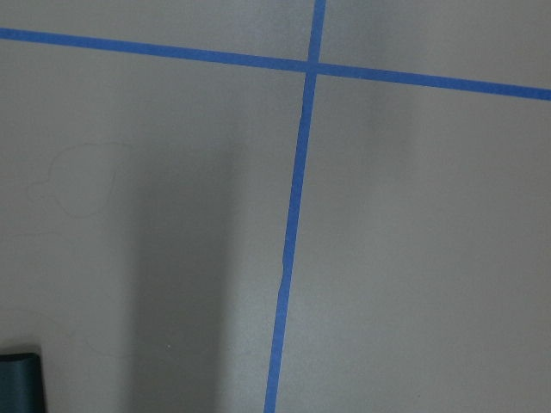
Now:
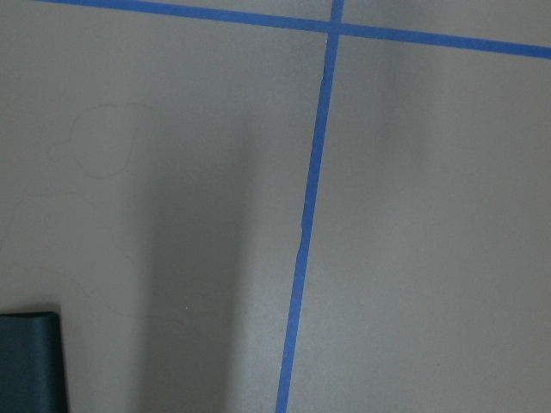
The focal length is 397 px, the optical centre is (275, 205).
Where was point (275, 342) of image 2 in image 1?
[258, 378]
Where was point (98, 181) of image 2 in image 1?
[78, 221]
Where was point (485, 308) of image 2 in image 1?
[463, 340]
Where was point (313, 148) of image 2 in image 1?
[293, 185]
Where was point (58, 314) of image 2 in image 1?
[38, 356]
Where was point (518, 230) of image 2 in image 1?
[493, 263]
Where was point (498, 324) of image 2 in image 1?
[475, 355]
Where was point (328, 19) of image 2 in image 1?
[305, 59]
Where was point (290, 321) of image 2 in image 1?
[273, 357]
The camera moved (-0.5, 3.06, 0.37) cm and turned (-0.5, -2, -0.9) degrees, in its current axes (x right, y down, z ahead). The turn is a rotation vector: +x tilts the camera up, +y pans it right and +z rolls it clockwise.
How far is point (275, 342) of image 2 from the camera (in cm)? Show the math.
In image 1: (258, 378)
Lens distortion: small
With the camera's turn undone = (258, 378) rotated by (0.5, 2, 0.9) degrees = (269, 374)
Disparity in y = 374 - 342 = 32 px
Pixels from centre = 374 - 205 = 169 px
Depth = (focal length · move down - pixels from centre · move ahead) / disparity = (397 · 3.06 - 169 · 0.37) / 32 = (1214.82 - 62.53) / 32 = 1152.29 / 32 = 36.0 cm
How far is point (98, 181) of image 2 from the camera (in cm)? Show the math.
In image 1: (78, 221)
Lens distortion: small
With the camera's turn undone = (78, 221) rotated by (0.5, 2, 0.9) degrees = (95, 214)
Disparity in y = 214 - 181 = 33 px
Pixels from centre = 214 - 205 = 9 px
Depth = (focal length · move down - pixels from centre · move ahead) / disparity = (397 · 3.06 - 9 · 0.37) / 33 = (1214.82 - 3.33) / 33 = 1211.49 / 33 = 36.7 cm
